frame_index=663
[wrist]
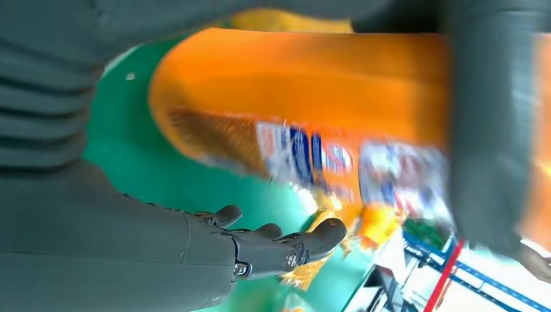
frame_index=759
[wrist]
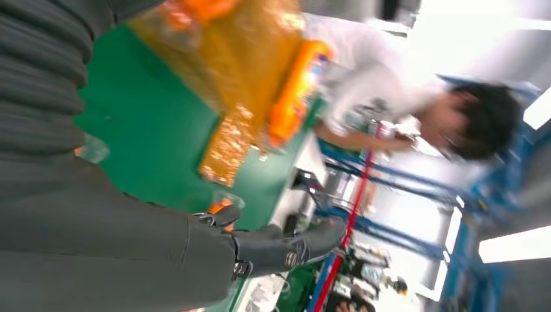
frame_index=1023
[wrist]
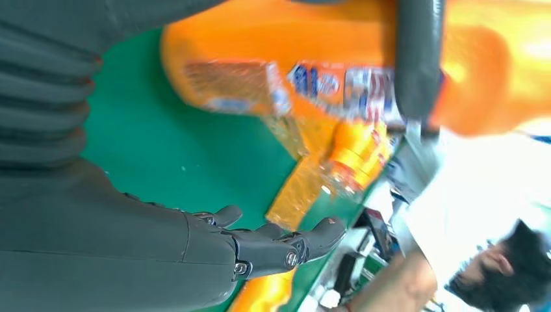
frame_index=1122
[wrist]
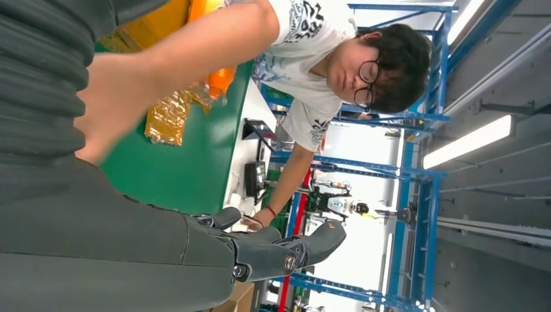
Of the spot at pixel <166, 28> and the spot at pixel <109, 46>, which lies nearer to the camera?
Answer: the spot at pixel <109, 46>
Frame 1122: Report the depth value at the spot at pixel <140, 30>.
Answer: 405 millimeters
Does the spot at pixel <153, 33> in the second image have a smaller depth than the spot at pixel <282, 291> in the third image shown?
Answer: yes
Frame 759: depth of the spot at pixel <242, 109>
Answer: 523 millimeters
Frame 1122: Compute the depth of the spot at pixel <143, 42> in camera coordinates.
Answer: 414 millimeters
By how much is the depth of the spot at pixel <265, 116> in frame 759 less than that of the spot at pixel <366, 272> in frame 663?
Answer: 113 millimeters
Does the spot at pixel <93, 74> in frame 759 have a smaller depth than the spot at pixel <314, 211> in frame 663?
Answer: yes
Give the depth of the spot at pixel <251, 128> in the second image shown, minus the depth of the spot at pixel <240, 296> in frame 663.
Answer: 212 millimeters
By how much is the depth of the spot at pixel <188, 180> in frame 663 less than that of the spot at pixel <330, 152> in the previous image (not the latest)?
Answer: 225 millimeters
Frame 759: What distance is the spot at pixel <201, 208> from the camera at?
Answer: 500 millimeters
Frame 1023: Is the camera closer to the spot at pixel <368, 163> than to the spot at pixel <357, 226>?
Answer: yes
